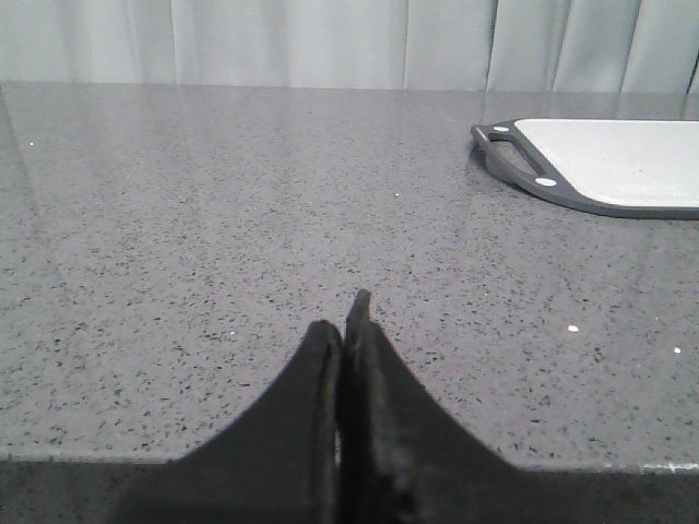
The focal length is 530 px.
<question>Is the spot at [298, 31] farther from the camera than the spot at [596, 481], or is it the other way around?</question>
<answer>The spot at [298, 31].</answer>
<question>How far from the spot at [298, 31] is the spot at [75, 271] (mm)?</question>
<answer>533 mm.</answer>
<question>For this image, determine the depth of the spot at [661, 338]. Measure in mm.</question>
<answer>246 mm.</answer>
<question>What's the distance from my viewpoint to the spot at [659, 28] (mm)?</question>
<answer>715 mm.</answer>
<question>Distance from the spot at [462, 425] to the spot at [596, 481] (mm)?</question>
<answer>47 mm.</answer>
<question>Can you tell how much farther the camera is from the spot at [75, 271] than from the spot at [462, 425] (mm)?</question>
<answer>97 mm.</answer>
